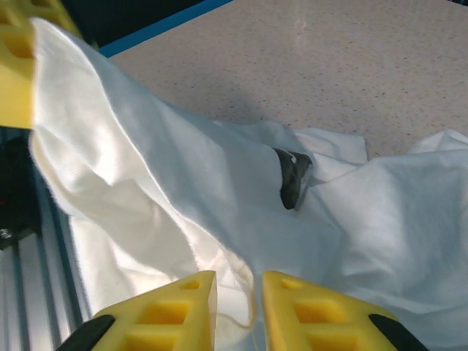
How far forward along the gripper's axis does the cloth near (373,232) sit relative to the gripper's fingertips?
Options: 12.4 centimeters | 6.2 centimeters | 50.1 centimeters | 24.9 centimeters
12.4 centimeters
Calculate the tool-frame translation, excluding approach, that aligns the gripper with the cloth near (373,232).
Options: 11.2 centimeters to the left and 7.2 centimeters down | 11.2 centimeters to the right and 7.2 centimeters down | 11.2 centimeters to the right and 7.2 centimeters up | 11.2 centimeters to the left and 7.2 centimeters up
11.2 centimeters to the right and 7.2 centimeters down
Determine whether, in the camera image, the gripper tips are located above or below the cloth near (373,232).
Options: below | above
below
